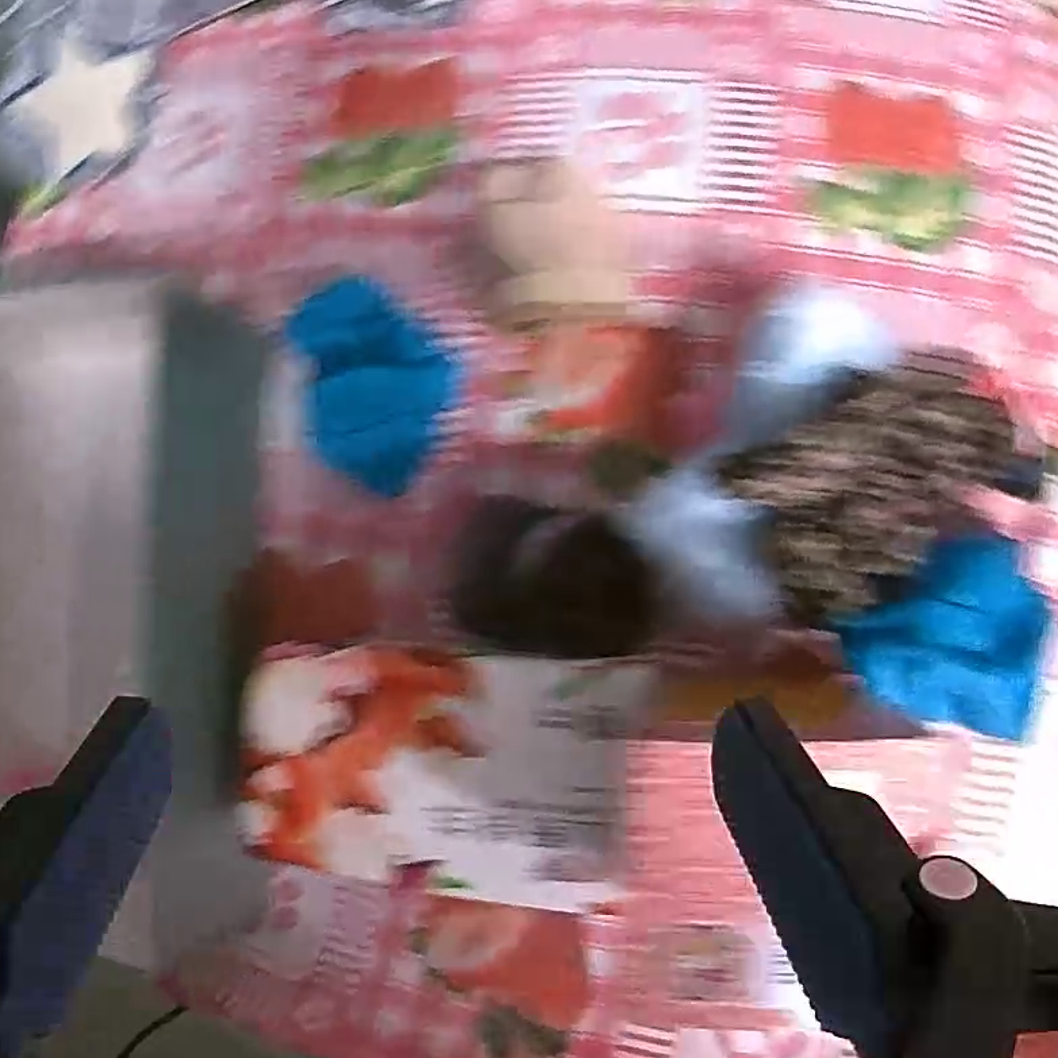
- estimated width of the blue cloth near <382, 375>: 82 mm.
